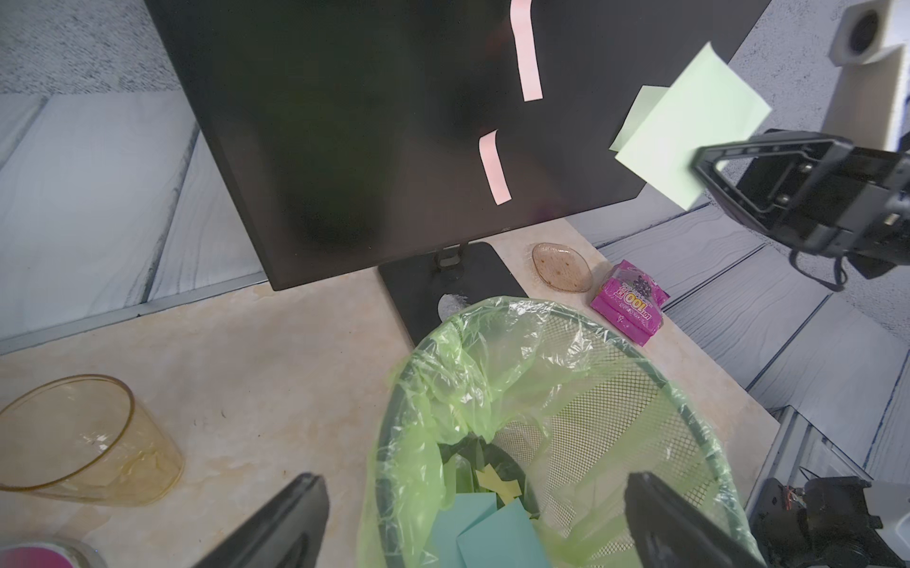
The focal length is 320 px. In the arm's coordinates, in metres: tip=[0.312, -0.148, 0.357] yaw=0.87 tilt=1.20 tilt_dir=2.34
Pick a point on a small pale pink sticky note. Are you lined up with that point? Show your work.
Small pale pink sticky note: at (488, 140)
Going straight down, the gripper lands at: (414, 522)
Offset right in the picture ≈ 0.038 m
Offset up in the picture ≈ 0.287 m
Picture right, in the arm's axes = (cos(yaw), sin(yaw)) = (cos(0.87), sin(0.87)) = (0.645, 0.764)
Picture up, in the arm's axes = (-sin(yaw), cos(yaw)) = (-0.764, 0.645)
Move = offset right × picture right + offset up × picture up = 0.038 × (0.645, 0.764) + 0.287 × (-0.764, 0.645) = (-0.195, 0.214) m
New position = tip + move = (0.312, -0.148) + (-0.195, 0.214) = (0.117, 0.066) m
Distance to move = √((-0.195)² + 0.214²) = 0.290 m
Lined up (within 0.02 m)? 0.290 ≥ 0.02, so no
